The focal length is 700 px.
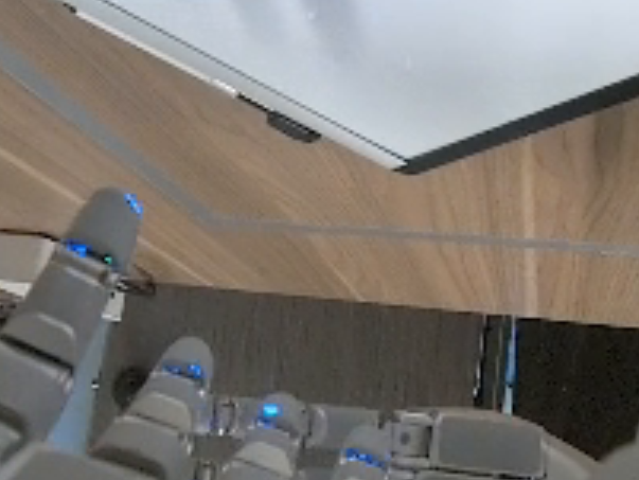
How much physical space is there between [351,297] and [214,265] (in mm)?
136

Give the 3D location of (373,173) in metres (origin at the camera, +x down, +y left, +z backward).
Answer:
(-0.033, -0.032, -0.405)

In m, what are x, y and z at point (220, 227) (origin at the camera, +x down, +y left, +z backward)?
(-0.006, 0.073, -0.554)

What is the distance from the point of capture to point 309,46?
0.274 m

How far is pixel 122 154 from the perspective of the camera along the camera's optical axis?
0.455 metres

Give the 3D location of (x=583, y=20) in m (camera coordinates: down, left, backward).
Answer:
(-0.065, -0.087, -0.233)

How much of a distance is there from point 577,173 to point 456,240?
136mm

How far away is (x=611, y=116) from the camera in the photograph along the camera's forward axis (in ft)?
0.991

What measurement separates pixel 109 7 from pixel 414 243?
0.285 m

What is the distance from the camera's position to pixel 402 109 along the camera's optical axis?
305mm

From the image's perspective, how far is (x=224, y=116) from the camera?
1.235 feet

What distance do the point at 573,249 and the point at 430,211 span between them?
10.3 cm

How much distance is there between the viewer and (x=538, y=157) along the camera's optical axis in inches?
13.86

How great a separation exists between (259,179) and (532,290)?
252mm

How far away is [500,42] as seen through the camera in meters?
0.252

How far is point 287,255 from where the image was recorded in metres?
0.597

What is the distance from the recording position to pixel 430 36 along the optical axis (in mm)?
256
